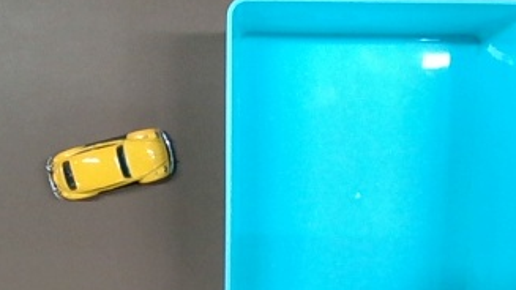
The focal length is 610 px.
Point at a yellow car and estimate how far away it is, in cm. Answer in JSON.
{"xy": [89, 171], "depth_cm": 53.5}
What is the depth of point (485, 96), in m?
0.51
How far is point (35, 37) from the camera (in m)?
0.55
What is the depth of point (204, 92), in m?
0.56
